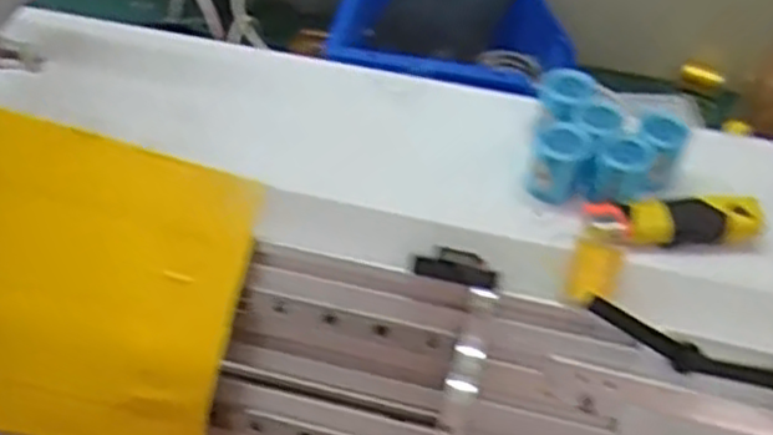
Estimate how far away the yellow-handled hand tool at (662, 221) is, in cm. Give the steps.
Edges: (584, 224), (764, 220)
True span parallel to the image plane ≈ 8.4 cm
Span in pixels = sqrt((764 - 584)^2 + (224 - 220)^2) = 180 px
Focal length ≈ 870 px
Depth = focal length * true span / span in pixels = 870 * 8.4 / 180 = 40.6 cm
